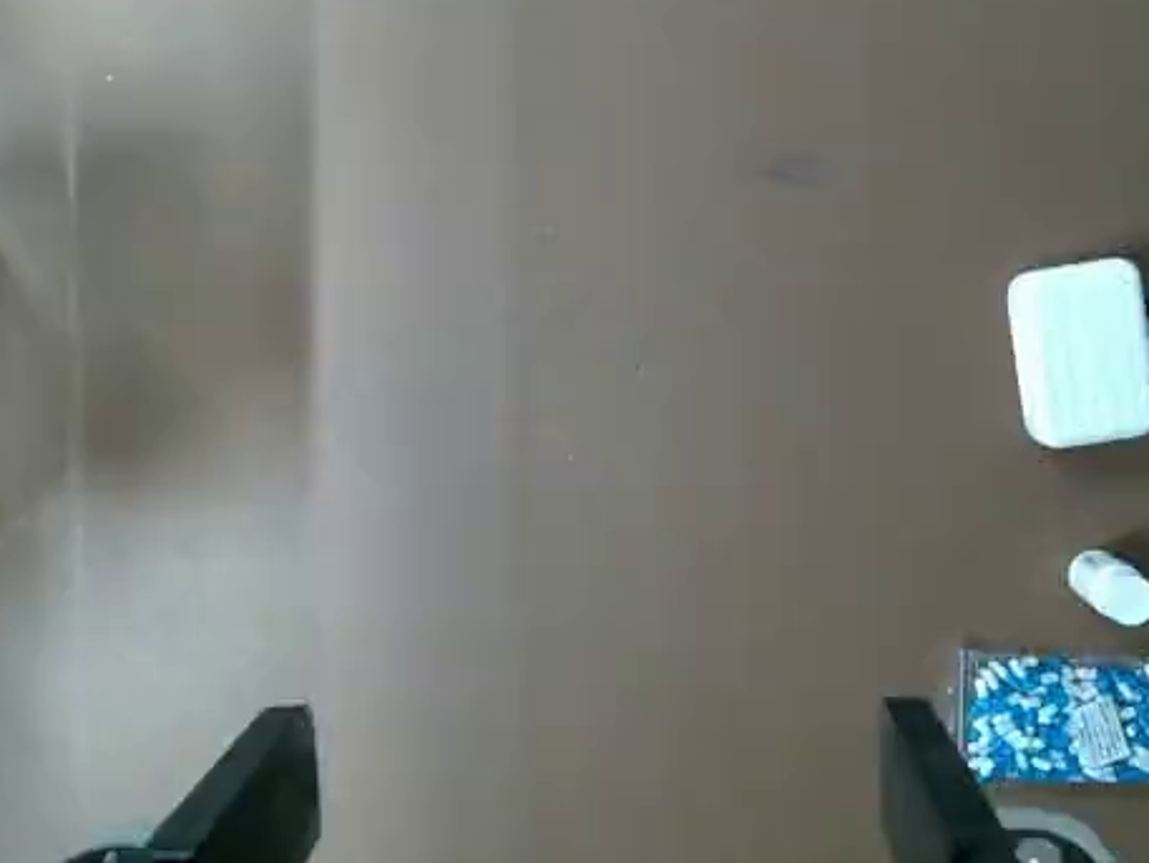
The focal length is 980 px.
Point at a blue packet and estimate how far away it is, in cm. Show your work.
Position in the image: (1044, 718)
Edges: (1067, 655), (1067, 783)
Size in the image = 783 − 655 = 128 px
True size ≈ 8.2 cm
Distance = focal length × true size ÷ size in the image = 980 × 8.2 ÷ 128 = 62.8 cm
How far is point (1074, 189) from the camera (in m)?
0.605
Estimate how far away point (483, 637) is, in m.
0.639
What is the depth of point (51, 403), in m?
0.640
